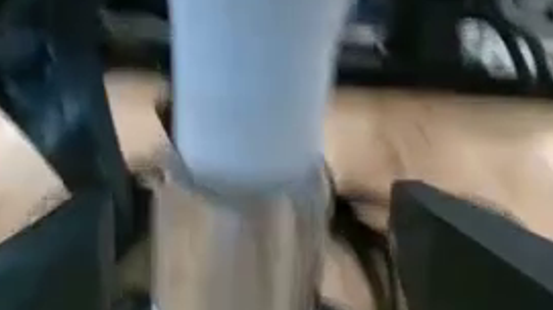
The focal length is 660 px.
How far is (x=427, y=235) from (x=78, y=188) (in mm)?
140

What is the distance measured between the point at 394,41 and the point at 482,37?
2.56 inches

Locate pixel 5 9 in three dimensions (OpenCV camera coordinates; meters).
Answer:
(-0.086, -0.046, 0.201)

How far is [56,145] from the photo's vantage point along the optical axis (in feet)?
0.67

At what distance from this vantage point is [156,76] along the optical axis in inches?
18.04

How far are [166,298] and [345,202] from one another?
0.616ft

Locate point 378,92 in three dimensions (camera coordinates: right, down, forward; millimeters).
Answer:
(69, -44, 470)

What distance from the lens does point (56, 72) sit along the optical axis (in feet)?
0.68

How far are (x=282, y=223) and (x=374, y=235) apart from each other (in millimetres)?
174

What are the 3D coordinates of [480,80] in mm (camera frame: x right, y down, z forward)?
(139, -52, 477)

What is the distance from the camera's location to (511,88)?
1.576 feet

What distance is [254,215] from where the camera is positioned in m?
0.12

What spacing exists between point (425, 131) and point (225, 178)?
31.3 cm

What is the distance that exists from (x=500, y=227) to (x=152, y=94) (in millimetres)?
355

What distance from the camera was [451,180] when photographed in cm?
35.4

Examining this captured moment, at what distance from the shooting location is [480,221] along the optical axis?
9.2 centimetres

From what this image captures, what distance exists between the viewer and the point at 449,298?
9.1cm

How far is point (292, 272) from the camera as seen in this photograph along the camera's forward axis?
0.13m
